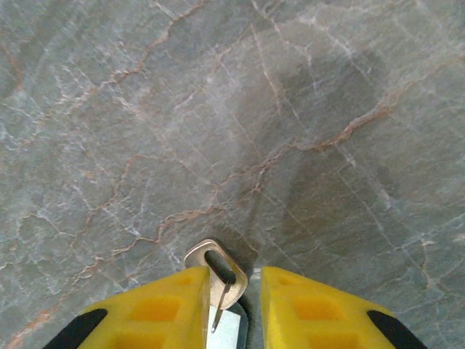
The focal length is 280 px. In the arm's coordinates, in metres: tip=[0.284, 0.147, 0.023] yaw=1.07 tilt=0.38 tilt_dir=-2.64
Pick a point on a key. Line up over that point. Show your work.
Key: at (216, 275)
Where the gripper would land: (242, 267)
Error right in the image ≈ -0.008 m
Error up in the image ≈ -0.003 m
Image right, in the arm's axes = (cos(yaw), sin(yaw)) = (cos(1.07), sin(1.07)) = (0.480, 0.877)
Image up, in the arm's axes = (-sin(yaw), cos(yaw)) = (-0.877, 0.480)
Move = error right · image right + error up · image up = -0.008 · (0.480, 0.877) + (-0.003) · (-0.877, 0.480) = (-0.001, -0.008) m
Target = tip + move = (0.284, 0.147) + (-0.001, -0.008) = (0.283, 0.139) m
Length of the move = √((-0.001)² + (-0.008)²) = 0.008 m
Already lined up (within 0.02 m)? 0.008 < 0.02, so yes
